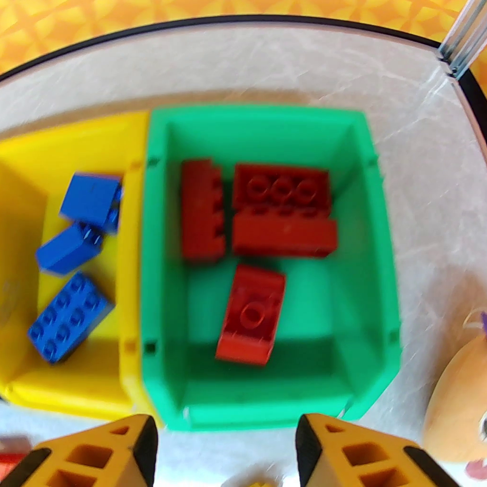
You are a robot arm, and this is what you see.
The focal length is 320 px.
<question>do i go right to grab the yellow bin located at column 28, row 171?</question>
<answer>nope</answer>
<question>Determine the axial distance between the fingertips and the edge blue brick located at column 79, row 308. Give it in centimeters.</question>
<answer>10.3 centimeters</answer>
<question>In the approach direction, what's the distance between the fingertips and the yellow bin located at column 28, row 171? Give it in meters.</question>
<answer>0.140 meters</answer>
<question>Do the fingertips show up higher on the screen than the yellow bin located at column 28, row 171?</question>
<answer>nope</answer>
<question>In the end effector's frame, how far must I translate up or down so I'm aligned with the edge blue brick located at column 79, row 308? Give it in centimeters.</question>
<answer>3.2 centimeters down</answer>
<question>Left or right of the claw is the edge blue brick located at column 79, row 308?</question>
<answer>left</answer>
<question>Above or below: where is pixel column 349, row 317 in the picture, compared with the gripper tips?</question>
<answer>above</answer>
